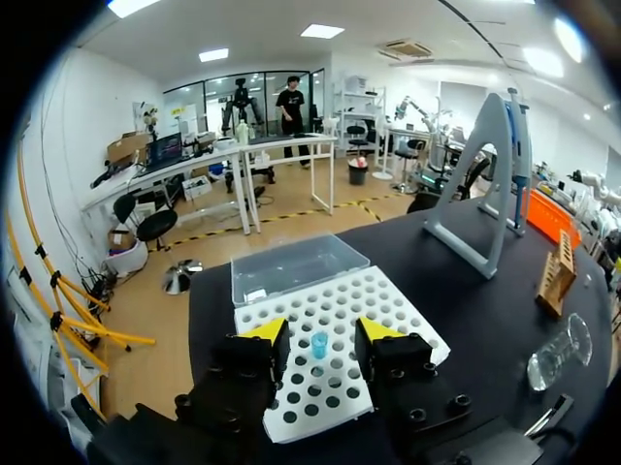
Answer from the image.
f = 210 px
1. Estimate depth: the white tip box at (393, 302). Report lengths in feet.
0.5 feet.
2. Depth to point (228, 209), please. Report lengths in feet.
7.0 feet.
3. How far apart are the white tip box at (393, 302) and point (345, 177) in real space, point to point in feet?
9.7 feet.
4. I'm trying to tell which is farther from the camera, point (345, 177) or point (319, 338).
Point (345, 177).
